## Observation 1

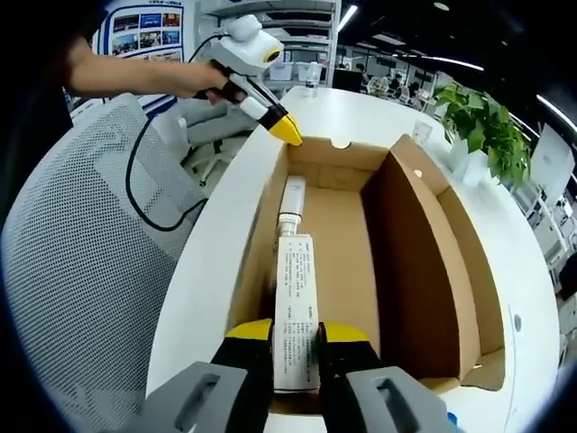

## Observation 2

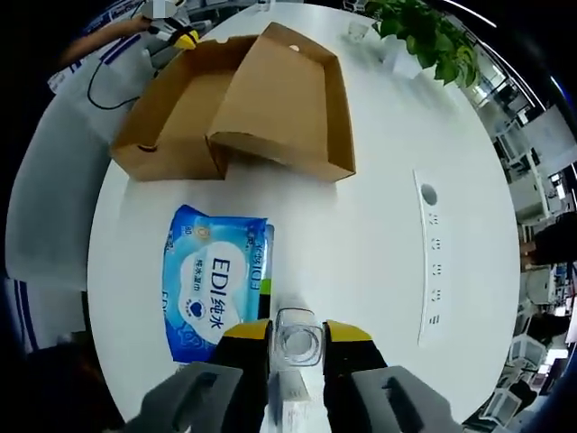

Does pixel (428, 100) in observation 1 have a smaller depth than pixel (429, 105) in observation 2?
No.
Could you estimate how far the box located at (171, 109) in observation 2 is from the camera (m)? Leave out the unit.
0.244
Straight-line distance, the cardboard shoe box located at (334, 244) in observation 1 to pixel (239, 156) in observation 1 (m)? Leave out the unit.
0.278
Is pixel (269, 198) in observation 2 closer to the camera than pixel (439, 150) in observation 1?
Yes.
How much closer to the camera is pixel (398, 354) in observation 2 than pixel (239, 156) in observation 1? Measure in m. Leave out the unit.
0.158
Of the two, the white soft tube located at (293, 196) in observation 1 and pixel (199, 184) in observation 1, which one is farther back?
pixel (199, 184) in observation 1
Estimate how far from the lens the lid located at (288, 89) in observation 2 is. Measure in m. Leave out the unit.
0.218
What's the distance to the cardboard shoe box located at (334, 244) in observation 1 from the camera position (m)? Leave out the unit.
0.239
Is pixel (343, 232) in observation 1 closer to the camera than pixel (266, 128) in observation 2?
No.
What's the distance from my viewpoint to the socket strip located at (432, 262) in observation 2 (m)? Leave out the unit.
0.248
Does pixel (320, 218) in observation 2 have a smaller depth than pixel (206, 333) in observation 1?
No.
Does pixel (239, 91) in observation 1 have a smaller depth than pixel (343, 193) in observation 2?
Yes.
